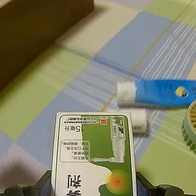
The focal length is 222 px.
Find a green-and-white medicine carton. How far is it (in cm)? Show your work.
Pixel: (94, 173)
Opposite edges: (51, 176), (135, 173)
Apparent span = sqrt((135 - 51)^2 + (176 - 173)^2) = 84 px
Real span ≈ 4.8 cm
Distance = focal length * real span / apparent span = 222 * 4.8 / 84 = 12.7 cm
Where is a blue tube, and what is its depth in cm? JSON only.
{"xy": [162, 93], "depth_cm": 27.3}
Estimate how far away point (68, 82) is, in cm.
31.7
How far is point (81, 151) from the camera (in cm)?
12.9
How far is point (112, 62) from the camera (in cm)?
32.9
